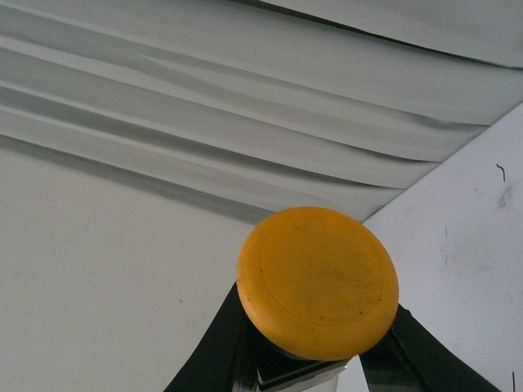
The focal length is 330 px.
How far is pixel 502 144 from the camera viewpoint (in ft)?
1.46

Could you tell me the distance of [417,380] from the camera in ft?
0.21

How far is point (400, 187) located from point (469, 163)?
17.8cm

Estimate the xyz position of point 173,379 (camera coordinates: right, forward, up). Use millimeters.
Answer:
(-16, 60, -34)

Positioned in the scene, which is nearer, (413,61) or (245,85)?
(413,61)

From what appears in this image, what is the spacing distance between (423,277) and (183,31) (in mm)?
525

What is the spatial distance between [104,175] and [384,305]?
0.94 meters

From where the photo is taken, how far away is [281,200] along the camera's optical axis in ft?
2.74

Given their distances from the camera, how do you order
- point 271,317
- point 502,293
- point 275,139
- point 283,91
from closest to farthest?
point 271,317
point 502,293
point 283,91
point 275,139

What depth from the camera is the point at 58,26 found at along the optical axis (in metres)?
0.44

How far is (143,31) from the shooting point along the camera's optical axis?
412mm

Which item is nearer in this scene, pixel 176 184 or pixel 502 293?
pixel 502 293

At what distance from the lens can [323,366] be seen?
0.08 metres

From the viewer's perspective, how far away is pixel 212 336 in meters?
0.07

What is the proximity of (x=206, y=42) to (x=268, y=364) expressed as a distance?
0.41 m

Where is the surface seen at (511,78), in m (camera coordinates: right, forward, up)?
(0.301, 0.389, 0.141)

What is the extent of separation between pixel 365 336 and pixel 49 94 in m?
0.71

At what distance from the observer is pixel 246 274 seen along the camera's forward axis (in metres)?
0.07

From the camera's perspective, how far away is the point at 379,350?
0.08 m

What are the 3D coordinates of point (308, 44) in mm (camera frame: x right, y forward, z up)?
(56, 387, 179)

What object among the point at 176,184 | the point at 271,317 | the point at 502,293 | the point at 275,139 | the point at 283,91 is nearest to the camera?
the point at 271,317

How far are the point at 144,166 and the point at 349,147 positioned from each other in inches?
19.76

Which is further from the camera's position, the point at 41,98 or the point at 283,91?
the point at 41,98
